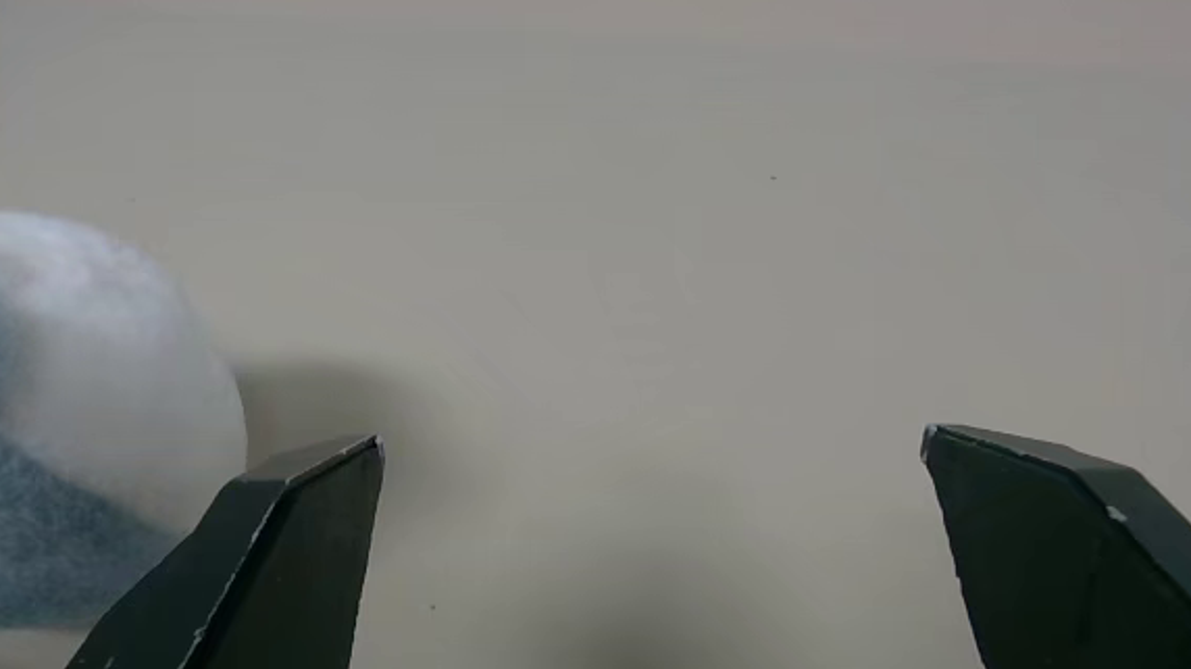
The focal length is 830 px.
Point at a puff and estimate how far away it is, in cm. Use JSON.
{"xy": [28, 415], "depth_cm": 11.6}
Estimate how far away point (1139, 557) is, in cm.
6.6
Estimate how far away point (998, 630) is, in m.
0.085
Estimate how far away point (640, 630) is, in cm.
14.0
